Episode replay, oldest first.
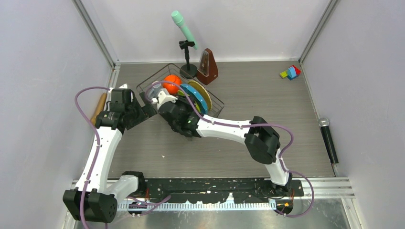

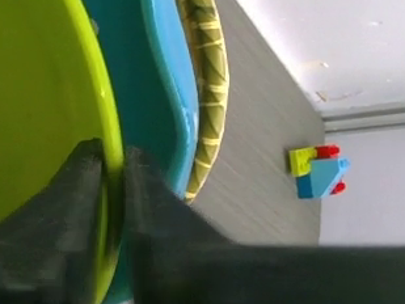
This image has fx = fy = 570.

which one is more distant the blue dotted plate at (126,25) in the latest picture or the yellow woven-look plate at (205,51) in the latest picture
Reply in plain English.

The yellow woven-look plate, by depth.

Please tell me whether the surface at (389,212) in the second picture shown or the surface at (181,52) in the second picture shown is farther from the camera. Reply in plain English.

The more distant is the surface at (389,212) in the second picture shown.

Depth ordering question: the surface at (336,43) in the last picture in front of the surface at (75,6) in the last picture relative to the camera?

nope

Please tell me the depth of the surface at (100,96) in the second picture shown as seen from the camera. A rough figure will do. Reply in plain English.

13 centimeters from the camera.

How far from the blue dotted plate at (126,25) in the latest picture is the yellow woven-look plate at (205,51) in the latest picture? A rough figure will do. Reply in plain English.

Approximately 6 centimeters.

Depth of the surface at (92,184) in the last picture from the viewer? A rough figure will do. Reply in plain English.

I'd estimate 11 centimeters.

